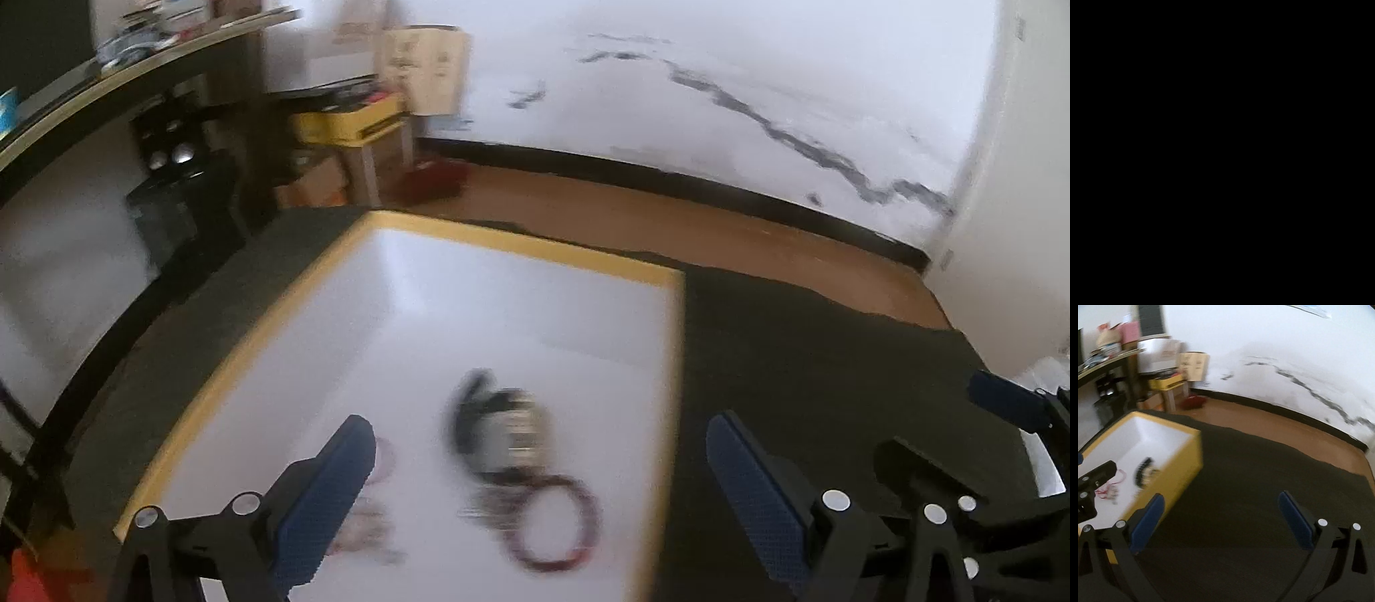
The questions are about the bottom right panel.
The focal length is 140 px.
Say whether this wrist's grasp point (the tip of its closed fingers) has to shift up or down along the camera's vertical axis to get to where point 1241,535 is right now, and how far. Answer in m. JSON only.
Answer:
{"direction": "down", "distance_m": 0.123}

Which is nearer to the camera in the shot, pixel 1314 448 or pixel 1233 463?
pixel 1233 463

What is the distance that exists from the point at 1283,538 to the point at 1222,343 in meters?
1.641

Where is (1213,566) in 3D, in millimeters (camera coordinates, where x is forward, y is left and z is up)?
(191, 22, -205)

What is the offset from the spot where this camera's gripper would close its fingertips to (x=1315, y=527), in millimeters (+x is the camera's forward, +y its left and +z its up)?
(-68, -54, -5)

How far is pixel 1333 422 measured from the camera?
4.030 ft

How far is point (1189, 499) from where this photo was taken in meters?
0.287

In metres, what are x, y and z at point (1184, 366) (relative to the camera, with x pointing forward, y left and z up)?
(1.324, 0.472, 0.987)

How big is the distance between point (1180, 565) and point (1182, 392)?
1538 millimetres

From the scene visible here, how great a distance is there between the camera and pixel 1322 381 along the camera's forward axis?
1.030 metres

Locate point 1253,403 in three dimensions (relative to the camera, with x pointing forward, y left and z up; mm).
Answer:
(1508, -311, 577)

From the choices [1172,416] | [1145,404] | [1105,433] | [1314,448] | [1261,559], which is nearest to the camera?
[1261,559]

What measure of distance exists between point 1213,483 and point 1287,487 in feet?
0.617

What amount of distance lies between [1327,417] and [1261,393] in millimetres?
808

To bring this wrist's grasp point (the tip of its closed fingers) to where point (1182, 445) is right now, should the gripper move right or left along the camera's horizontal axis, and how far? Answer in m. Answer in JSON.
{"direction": "left", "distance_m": 0.078}

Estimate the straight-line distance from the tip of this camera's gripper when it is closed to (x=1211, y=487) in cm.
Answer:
19.2

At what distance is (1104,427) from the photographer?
0.971 m

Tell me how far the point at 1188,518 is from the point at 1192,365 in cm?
151.7

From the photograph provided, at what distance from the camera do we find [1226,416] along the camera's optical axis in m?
1.383

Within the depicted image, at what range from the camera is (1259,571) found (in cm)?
18.6

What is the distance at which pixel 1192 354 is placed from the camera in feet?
3.926

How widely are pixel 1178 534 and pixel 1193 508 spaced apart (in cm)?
6.6

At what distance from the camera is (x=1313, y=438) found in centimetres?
123.9

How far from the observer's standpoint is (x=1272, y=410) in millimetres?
1478

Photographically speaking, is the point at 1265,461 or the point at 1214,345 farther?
the point at 1214,345

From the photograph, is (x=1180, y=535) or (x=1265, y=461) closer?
(x=1180, y=535)

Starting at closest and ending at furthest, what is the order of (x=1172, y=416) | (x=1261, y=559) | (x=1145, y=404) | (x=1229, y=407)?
(x=1261, y=559)
(x=1172, y=416)
(x=1145, y=404)
(x=1229, y=407)
